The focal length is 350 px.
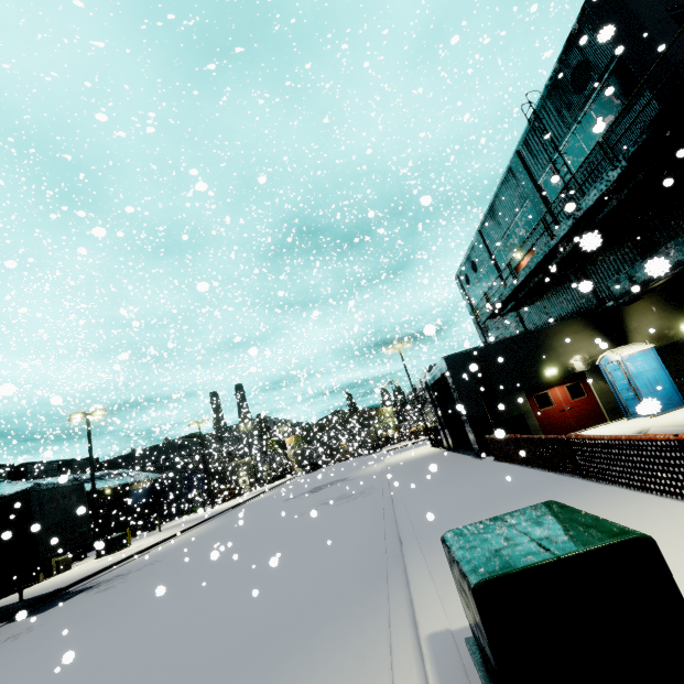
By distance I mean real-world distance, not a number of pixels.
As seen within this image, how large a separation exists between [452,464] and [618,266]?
460 inches

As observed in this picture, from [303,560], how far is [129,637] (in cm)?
407

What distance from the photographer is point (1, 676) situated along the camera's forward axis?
7730mm

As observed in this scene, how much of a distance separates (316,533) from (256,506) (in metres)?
20.0

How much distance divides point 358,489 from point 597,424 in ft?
41.0

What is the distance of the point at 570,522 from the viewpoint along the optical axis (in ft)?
9.87

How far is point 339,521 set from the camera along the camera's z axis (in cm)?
1315

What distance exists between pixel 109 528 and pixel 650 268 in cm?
4790

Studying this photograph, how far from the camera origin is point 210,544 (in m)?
16.9

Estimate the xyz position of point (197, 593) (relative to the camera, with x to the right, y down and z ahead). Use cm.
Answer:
(-387, 674, 951)

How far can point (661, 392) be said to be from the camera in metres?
14.3

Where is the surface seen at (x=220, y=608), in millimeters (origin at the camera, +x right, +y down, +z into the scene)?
(-2658, 5844, 7780)

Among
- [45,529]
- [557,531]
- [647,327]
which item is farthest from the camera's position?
[647,327]

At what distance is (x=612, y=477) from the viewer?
7.08 meters

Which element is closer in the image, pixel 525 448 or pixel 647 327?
pixel 525 448

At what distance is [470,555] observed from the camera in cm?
297

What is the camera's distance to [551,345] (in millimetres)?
17142

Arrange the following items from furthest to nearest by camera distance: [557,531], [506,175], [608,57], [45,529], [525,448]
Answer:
[506,175] > [45,529] > [608,57] > [525,448] > [557,531]

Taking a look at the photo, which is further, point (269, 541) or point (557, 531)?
point (269, 541)

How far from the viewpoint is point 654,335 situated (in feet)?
49.0

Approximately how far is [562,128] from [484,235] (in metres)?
11.1

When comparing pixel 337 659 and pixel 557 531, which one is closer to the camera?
pixel 557 531

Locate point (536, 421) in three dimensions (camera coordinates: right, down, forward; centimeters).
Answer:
(901, 366, 1634)
